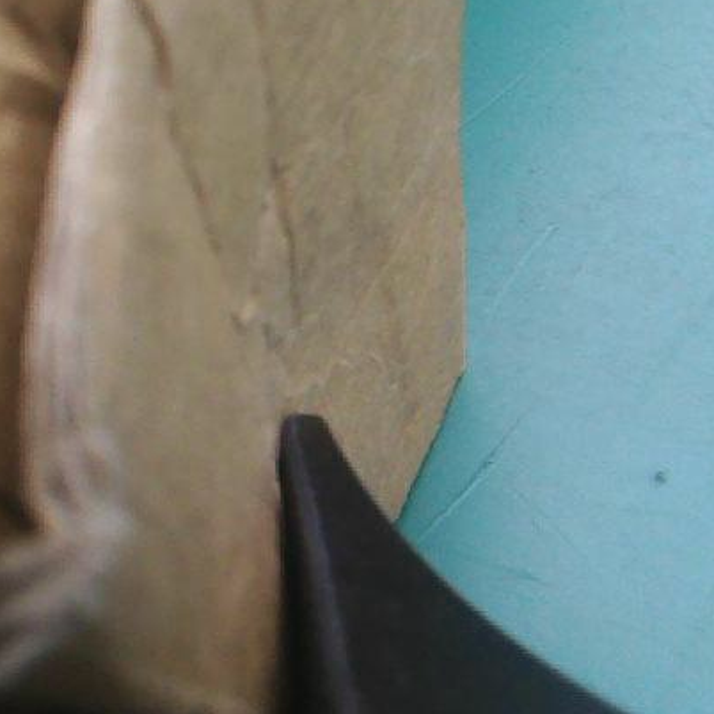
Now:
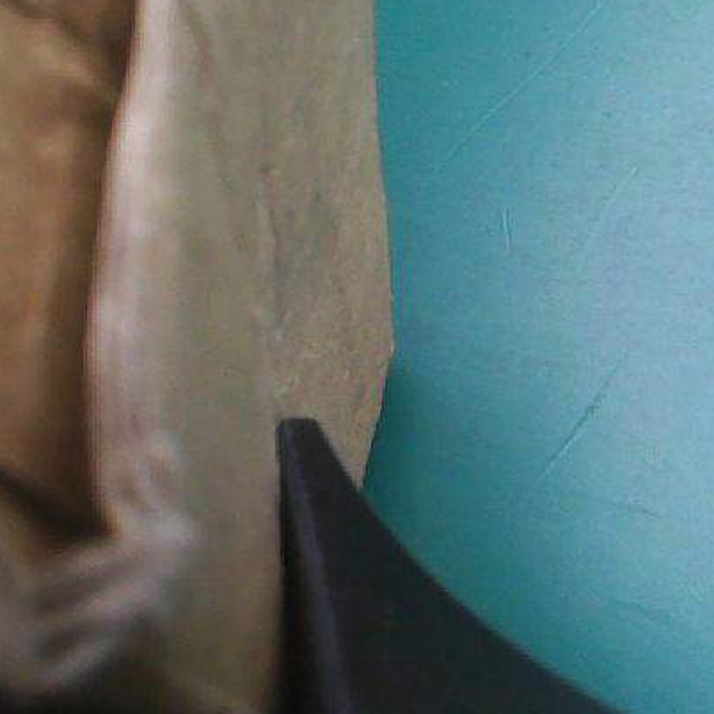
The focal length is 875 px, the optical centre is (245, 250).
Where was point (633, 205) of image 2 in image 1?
[546, 259]
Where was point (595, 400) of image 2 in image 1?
[490, 454]
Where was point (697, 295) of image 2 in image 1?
[600, 357]
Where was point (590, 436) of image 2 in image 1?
[481, 491]
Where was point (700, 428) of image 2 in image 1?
[592, 493]
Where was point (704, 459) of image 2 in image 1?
[593, 525]
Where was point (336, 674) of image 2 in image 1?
on the gripper
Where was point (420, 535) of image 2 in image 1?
hidden
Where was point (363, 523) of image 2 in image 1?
on the gripper
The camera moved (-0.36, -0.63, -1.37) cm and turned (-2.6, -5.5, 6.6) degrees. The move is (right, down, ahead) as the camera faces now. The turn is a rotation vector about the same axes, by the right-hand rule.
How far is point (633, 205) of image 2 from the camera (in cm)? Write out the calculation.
In image 1: (546, 259)
Lens distortion: small
With the camera's turn undone = (546, 259) rotated by (2.6, 5.5, -6.6) degrees = (640, 178)
Disparity in y = 178 − 205 = -27 px
Pixels from centre = 178 − 250 = -72 px
Depth = (focal length × move down − pixels from centre × move ahead) ÷ disparity = (875 × (-0.63) − (-72) × (-1.37)) ÷ (-27) = (-551.25 − 98.64) ÷ (-27) = -649.89 ÷ (-27) = 24.1 cm
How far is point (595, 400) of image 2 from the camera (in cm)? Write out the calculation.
In image 1: (490, 454)
Lens distortion: small
With the camera's turn undone = (490, 454) rotated by (2.6, 5.5, -6.6) degrees = (601, 384)
Disparity in y = 384 − 400 = -16 px
Pixels from centre = 384 − 250 = 134 px
Depth = (focal length × move down − pixels from centre × move ahead) ÷ disparity = (875 × (-0.63) − 134 × (-1.37)) ÷ (-16) = (-551.25 − (-183.58)) ÷ (-16) = -367.67 ÷ (-16) = 23.0 cm
